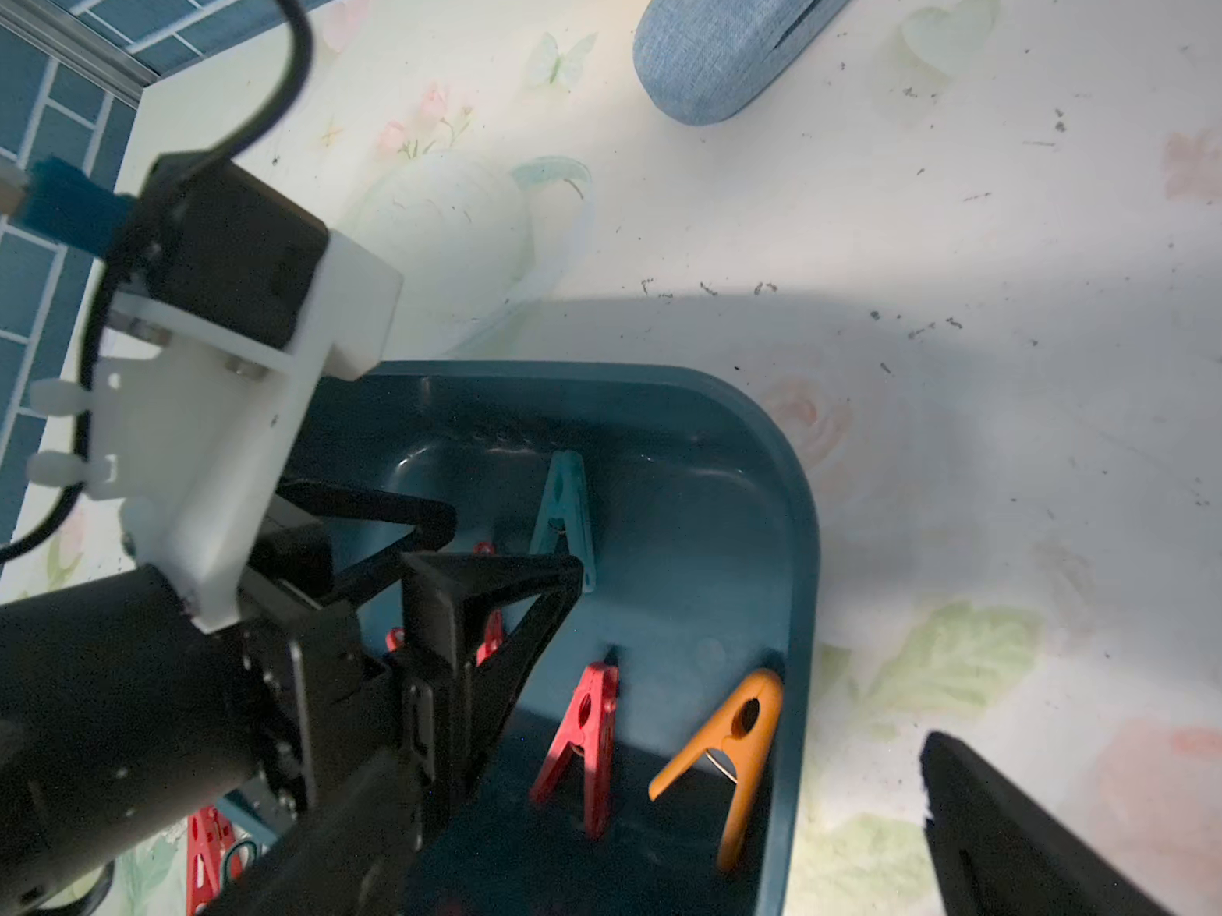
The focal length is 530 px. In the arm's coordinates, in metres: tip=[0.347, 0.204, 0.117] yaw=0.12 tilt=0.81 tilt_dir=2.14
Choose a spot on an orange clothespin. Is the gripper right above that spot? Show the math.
Orange clothespin: pixel (738, 732)
Going straight down, the gripper lands at: (768, 694)
Offset right in the picture: about -0.011 m
Offset up in the picture: about -0.012 m
Picture right, in the arm's axes = (cos(yaw), sin(yaw)) = (cos(0.12), sin(0.12)) = (0.993, 0.120)
Picture up, in the arm's axes = (-sin(yaw), cos(yaw)) = (-0.120, 0.993)
Move = offset right * picture right + offset up * picture up = -0.011 * (0.993, 0.120) + (-0.012) * (-0.120, 0.993) = (-0.009, -0.013) m
Goal = tip + move = (0.347, 0.204) + (-0.009, -0.013) = (0.338, 0.191) m
Length of the move = sqrt((-0.009)^2 + (-0.013)^2) = 0.016 m
Lined up (within 0.02 m)? 0.016 < 0.02, so yes
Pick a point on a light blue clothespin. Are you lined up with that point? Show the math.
Light blue clothespin: pixel (566, 498)
Going straight down, the gripper lands at: (768, 694)
Offset right in the picture: about -0.081 m
Offset up in the picture: about 0.066 m
Picture right, in the arm's axes = (cos(yaw), sin(yaw)) = (cos(0.12), sin(0.12)) = (0.993, 0.120)
Picture up, in the arm's axes = (-sin(yaw), cos(yaw)) = (-0.120, 0.993)
Move = offset right * picture right + offset up * picture up = -0.081 * (0.993, 0.120) + 0.066 * (-0.120, 0.993) = (-0.088, 0.056) m
Goal = tip + move = (0.347, 0.204) + (-0.088, 0.056) = (0.259, 0.260) m
Length of the move = sqrt((-0.088)^2 + 0.056^2) = 0.104 m
Lined up (within 0.02 m)? 0.104 >= 0.02, so no
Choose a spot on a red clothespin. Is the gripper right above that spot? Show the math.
Red clothespin: pixel (587, 732)
Going straight down, the gripper lands at: (768, 694)
Offset right in the picture: about -0.070 m
Offset up in the picture: about -0.017 m
Picture right, in the arm's axes = (cos(yaw), sin(yaw)) = (cos(0.12), sin(0.12)) = (0.993, 0.120)
Picture up, in the arm's axes = (-sin(yaw), cos(yaw)) = (-0.120, 0.993)
Move = offset right * picture right + offset up * picture up = -0.070 * (0.993, 0.120) + (-0.017) * (-0.120, 0.993) = (-0.067, -0.025) m
Goal = tip + move = (0.347, 0.204) + (-0.067, -0.025) = (0.280, 0.179) m
Length of the move = sqrt((-0.067)^2 + (-0.025)^2) = 0.072 m
Lined up (within 0.02 m)? 0.072 >= 0.02, so no
